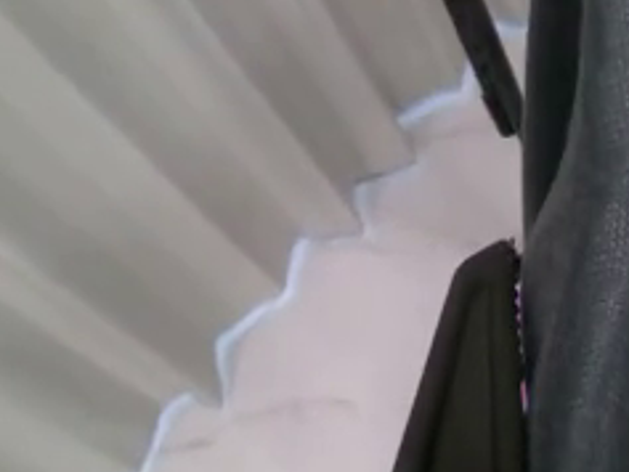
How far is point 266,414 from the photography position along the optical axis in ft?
5.123

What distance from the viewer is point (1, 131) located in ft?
4.174

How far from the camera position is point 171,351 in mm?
1587

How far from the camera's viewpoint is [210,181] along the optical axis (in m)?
1.528

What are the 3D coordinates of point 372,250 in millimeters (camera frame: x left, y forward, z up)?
(-116, 1662, -29)

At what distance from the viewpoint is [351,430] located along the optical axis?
1453 mm

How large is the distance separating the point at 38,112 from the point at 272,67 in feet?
1.303

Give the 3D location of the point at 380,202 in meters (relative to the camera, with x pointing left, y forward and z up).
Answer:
(-0.136, 1.723, 0.064)

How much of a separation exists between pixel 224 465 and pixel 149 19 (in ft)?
2.459

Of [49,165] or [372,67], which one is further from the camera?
[372,67]

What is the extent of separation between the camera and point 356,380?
150.9cm

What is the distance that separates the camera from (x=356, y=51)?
162.3 centimetres

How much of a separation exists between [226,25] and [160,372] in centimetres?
61.8

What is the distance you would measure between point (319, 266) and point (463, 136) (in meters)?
0.384

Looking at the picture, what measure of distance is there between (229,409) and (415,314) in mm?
387

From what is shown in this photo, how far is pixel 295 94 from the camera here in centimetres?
156.6

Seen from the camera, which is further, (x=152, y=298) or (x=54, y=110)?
(x=152, y=298)

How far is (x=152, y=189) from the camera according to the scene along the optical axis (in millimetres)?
1456

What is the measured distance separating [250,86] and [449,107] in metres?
0.483

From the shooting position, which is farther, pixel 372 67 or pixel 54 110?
pixel 372 67

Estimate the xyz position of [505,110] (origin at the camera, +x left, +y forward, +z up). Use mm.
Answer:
(-225, 1007, 148)
